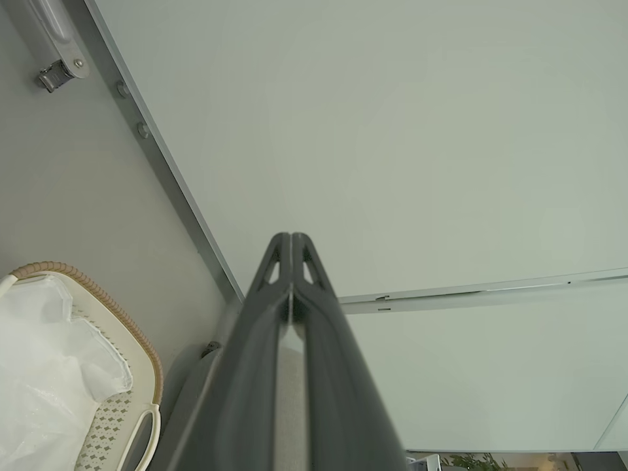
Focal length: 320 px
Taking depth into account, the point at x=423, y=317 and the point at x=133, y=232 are 77.1 cm apart.
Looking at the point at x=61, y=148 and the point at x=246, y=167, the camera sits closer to the point at x=61, y=148.
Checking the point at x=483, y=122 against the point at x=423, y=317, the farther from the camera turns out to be the point at x=423, y=317.
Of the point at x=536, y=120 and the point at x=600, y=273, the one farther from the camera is the point at x=600, y=273.
